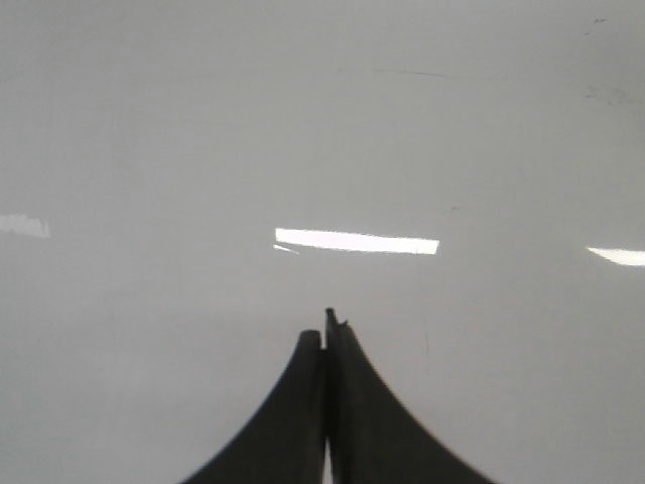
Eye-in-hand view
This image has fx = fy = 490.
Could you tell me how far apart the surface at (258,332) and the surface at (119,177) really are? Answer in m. Close to 0.149 m.
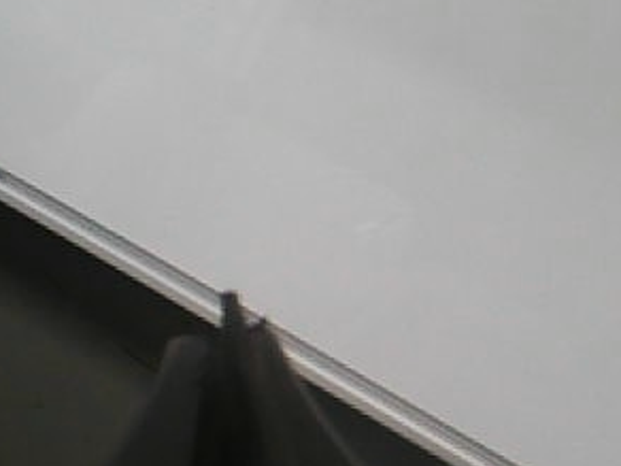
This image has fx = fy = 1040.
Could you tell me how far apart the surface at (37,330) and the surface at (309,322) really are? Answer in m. Close to 0.803 m.
